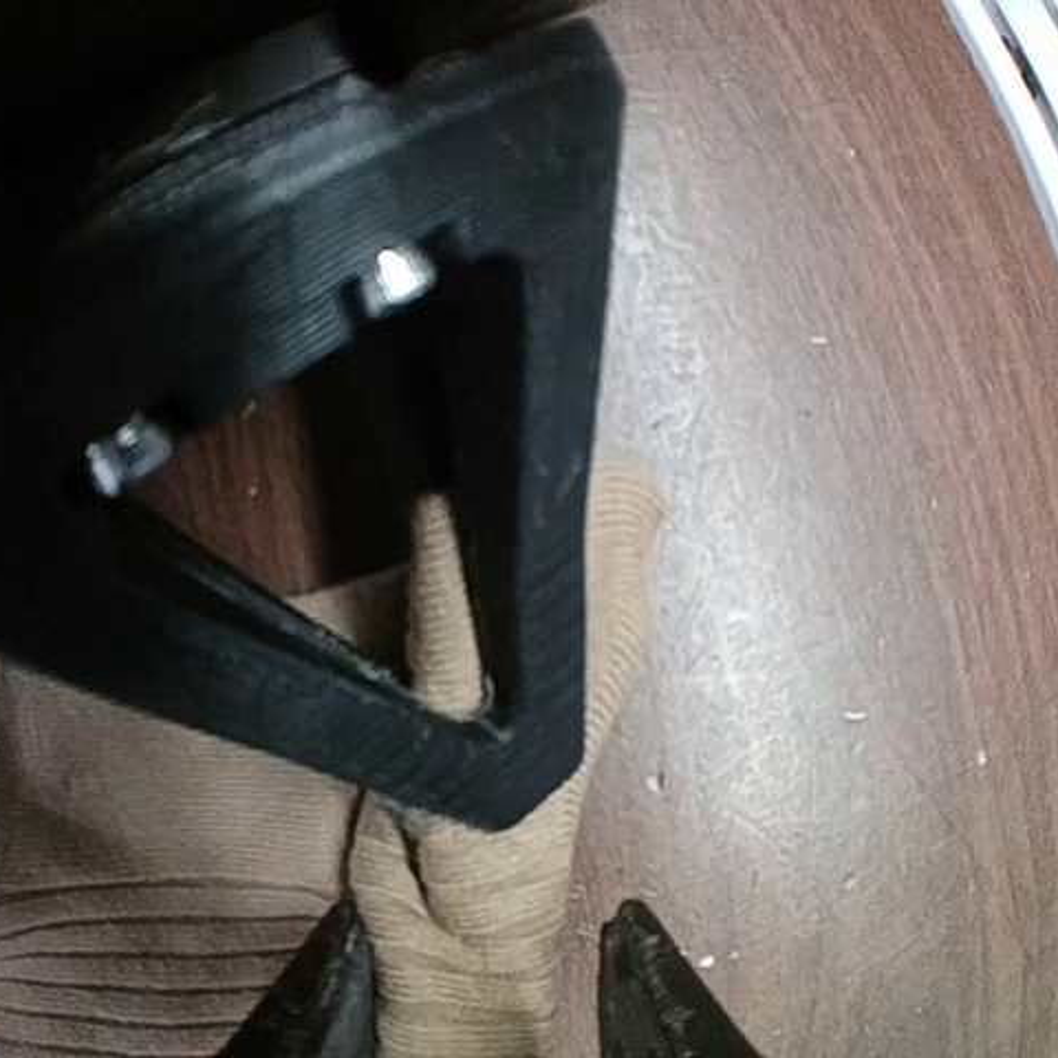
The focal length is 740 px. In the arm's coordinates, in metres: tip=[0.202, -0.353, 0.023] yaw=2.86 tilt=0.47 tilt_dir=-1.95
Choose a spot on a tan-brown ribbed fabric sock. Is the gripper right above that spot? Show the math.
Tan-brown ribbed fabric sock: pixel (466, 931)
Going straight down, the gripper lands at: (490, 936)
Gap right in the picture ≈ -0.002 m
Gap up in the picture ≈ 0.001 m
Picture right, in the arm's axes = (cos(yaw), sin(yaw)) = (cos(2.86), sin(2.86)) = (-0.961, 0.278)
Picture up, in the arm's axes = (-sin(yaw), cos(yaw)) = (-0.278, -0.961)
Move = gap right × picture right + gap up × picture up = -0.002 × (-0.961, 0.278) + 0.001 × (-0.278, -0.961) = (0.002, -0.002) m
New position = tip + move = (0.202, -0.353) + (0.002, -0.002) = (0.204, -0.355) m
Length of the move = √(0.002² + (-0.002)²) = 0.003 m
Lined up (within 0.02 m)? 0.003 < 0.02, so yes
